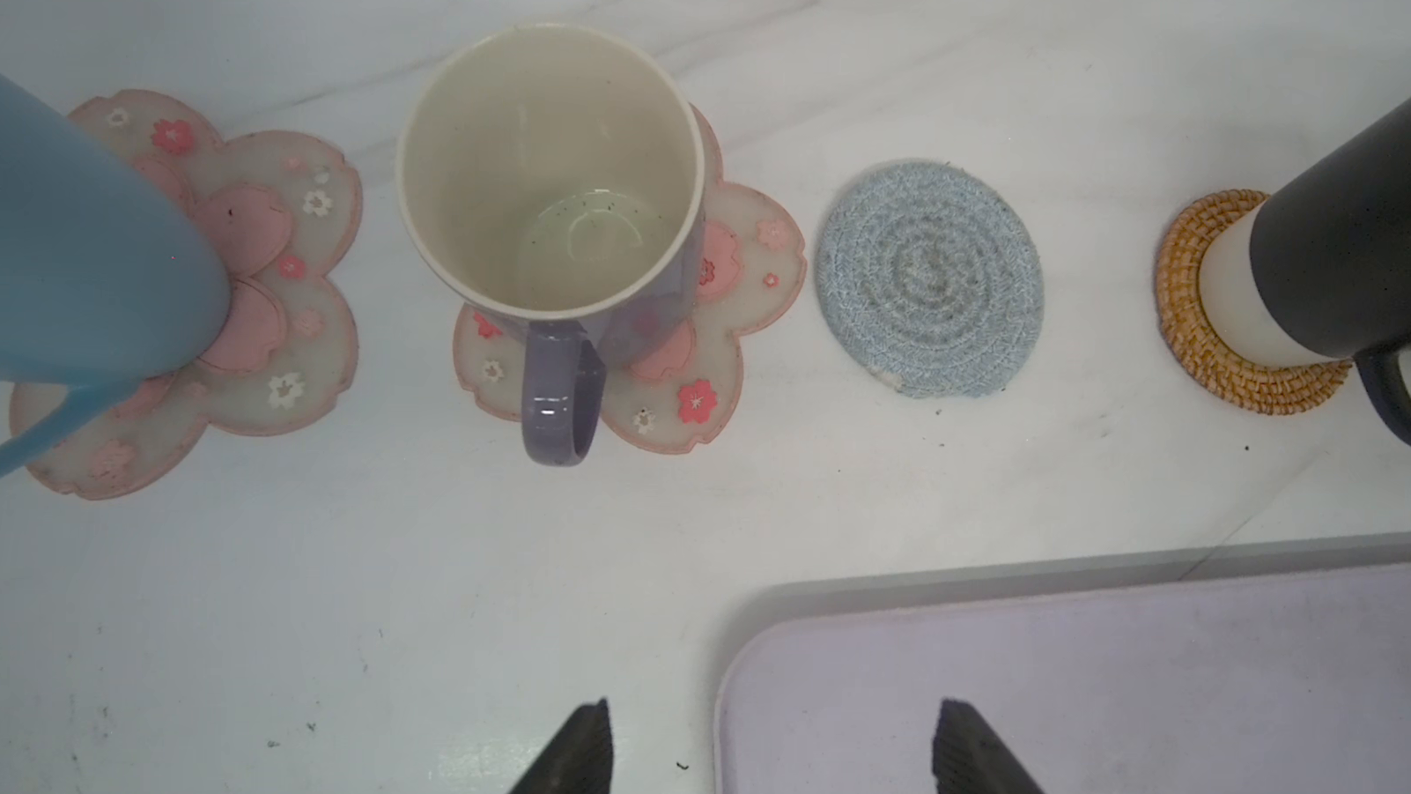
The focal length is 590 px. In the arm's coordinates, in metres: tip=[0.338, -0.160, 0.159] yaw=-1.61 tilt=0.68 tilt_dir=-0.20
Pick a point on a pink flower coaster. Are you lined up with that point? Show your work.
Pink flower coaster: pixel (306, 256)
Where the gripper would land if it went straight down: (730, 615)
Error right in the picture ≈ -0.177 m
Error up in the picture ≈ 0.136 m
Picture right, in the arm's axes = (cos(yaw), sin(yaw)) = (cos(-1.61), sin(-1.61)) = (-0.039, -0.999)
Picture up, in the arm's axes = (-sin(yaw), cos(yaw)) = (0.999, -0.039)
Move = error right * picture right + error up * picture up = -0.177 * (-0.039, -0.999) + 0.136 * (0.999, -0.039) = (0.143, 0.172) m
Target = tip + move = (0.338, -0.160) + (0.143, 0.172) = (0.481, 0.012) m
Length of the move = sqrt(0.143^2 + 0.172^2) = 0.224 m
Lined up (within 0.02 m)? 0.224 >= 0.02, so no
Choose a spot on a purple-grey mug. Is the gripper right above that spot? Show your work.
Purple-grey mug: pixel (550, 182)
Where the gripper would land if it went straight down: (730, 615)
Error right in the picture ≈ -0.077 m
Error up in the picture ≈ 0.162 m
Picture right, in the arm's axes = (cos(yaw), sin(yaw)) = (cos(-1.61), sin(-1.61)) = (-0.039, -0.999)
Picture up, in the arm's axes = (-sin(yaw), cos(yaw)) = (0.999, -0.039)
Move = error right * picture right + error up * picture up = -0.077 * (-0.039, -0.999) + 0.162 * (0.999, -0.039) = (0.165, 0.071) m
Target = tip + move = (0.338, -0.160) + (0.165, 0.071) = (0.503, -0.089) m
Length of the move = sqrt(0.165^2 + 0.071^2) = 0.180 m
Lined up (within 0.02 m)? 0.180 >= 0.02, so no
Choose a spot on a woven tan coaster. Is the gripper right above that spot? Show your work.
Woven tan coaster: pixel (1193, 328)
Where the gripper would land if it went straight down: (730, 615)
Error right in the picture ≈ 0.217 m
Error up in the picture ≈ 0.120 m
Picture right, in the arm's axes = (cos(yaw), sin(yaw)) = (cos(-1.61), sin(-1.61)) = (-0.039, -0.999)
Picture up, in the arm's axes = (-sin(yaw), cos(yaw)) = (0.999, -0.039)
Move = error right * picture right + error up * picture up = 0.217 * (-0.039, -0.999) + 0.120 * (0.999, -0.039) = (0.111, -0.221) m
Target = tip + move = (0.338, -0.160) + (0.111, -0.221) = (0.449, -0.381) m
Length of the move = sqrt(0.111^2 + (-0.221)^2) = 0.247 m
Lined up (within 0.02 m)? 0.247 >= 0.02, so no
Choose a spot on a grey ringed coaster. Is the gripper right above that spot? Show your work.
Grey ringed coaster: pixel (933, 278)
Where the gripper would land if it went straight down: (730, 615)
Error right in the picture ≈ 0.090 m
Error up in the picture ≈ 0.138 m
Picture right, in the arm's axes = (cos(yaw), sin(yaw)) = (cos(-1.61), sin(-1.61)) = (-0.039, -0.999)
Picture up, in the arm's axes = (-sin(yaw), cos(yaw)) = (0.999, -0.039)
Move = error right * picture right + error up * picture up = 0.090 * (-0.039, -0.999) + 0.138 * (0.999, -0.039) = (0.134, -0.095) m
Target = tip + move = (0.338, -0.160) + (0.134, -0.095) = (0.472, -0.255) m
Length of the move = sqrt(0.134^2 + (-0.095)^2) = 0.164 m
Lined up (within 0.02 m)? 0.164 >= 0.02, so no
